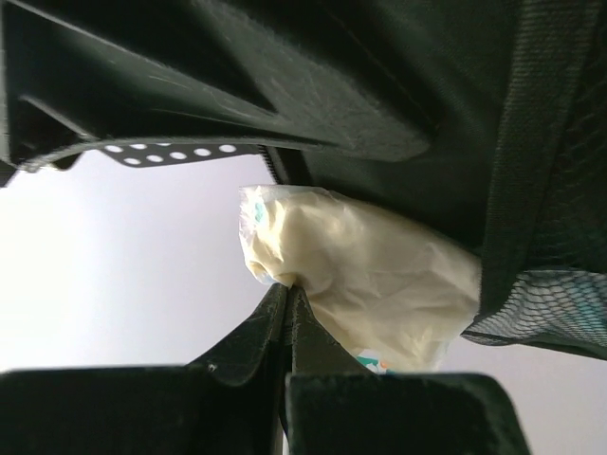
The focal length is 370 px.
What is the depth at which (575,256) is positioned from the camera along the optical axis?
3.79 inches

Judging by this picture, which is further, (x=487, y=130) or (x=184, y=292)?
(x=184, y=292)

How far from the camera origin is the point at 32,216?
640 millimetres

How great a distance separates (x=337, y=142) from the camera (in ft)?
0.278

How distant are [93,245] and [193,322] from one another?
0.219m

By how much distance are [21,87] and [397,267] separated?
0.118m

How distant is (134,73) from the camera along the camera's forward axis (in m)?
0.079

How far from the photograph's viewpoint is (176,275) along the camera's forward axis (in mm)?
563

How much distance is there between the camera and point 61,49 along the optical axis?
0.080 m

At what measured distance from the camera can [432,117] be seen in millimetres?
77

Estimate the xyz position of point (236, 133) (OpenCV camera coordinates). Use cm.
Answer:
(-1.8, -2.4, 9.0)

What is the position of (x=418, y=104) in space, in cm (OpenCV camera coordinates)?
(2.2, -2.5, 7.4)

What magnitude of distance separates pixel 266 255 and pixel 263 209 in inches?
0.64

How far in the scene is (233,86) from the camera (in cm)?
7.5

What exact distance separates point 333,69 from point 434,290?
97 millimetres

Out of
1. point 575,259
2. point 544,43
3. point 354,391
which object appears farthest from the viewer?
point 575,259

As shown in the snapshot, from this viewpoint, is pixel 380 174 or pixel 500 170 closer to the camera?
pixel 500 170

